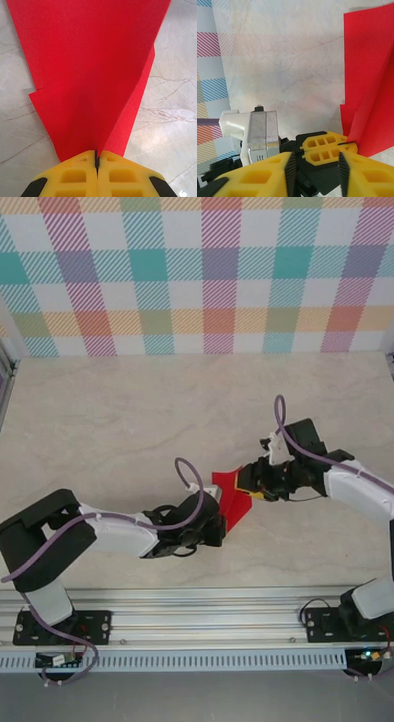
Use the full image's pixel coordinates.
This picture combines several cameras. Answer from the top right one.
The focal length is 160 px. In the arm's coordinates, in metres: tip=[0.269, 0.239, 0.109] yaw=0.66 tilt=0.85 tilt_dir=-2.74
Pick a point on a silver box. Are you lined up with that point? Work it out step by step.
Silver box: pixel (260, 135)
Where the gripper would land, going straight down: (391, 115)
Error right in the image ≈ -0.055 m
Error up in the image ≈ -0.002 m
Image right, in the arm's axes = (cos(yaw), sin(yaw)) = (cos(0.66), sin(0.66)) = (0.790, 0.613)
Image up, in the arm's axes = (-sin(yaw), cos(yaw)) = (-0.613, 0.790)
Move = error right × image right + error up × image up = -0.055 × (0.790, 0.613) + (-0.002) × (-0.613, 0.790) = (-0.042, -0.035) m
Target = tip + move = (0.269, 0.239) + (-0.042, -0.035) = (0.227, 0.204) m
Length of the move = √((-0.042)² + (-0.035)²) = 0.055 m
Lined up (within 0.02 m)? 0.055 ≥ 0.02, so no
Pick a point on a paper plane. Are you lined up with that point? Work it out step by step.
Paper plane: pixel (390, 74)
Where the gripper would land, going straight down: (391, 115)
Error right in the image ≈ -0.006 m
Error up in the image ≈ 0.040 m
Image right, in the arm's axes = (cos(yaw), sin(yaw)) = (cos(0.66), sin(0.66)) = (0.790, 0.613)
Image up, in the arm's axes = (-sin(yaw), cos(yaw)) = (-0.613, 0.790)
Move = error right × image right + error up × image up = -0.006 × (0.790, 0.613) + 0.040 × (-0.613, 0.790) = (-0.029, 0.028) m
Target = tip + move = (0.269, 0.239) + (-0.029, 0.028) = (0.240, 0.267) m
Length of the move = √((-0.029)² + 0.028²) = 0.040 m
Lined up (within 0.02 m)? 0.040 ≥ 0.02, so no
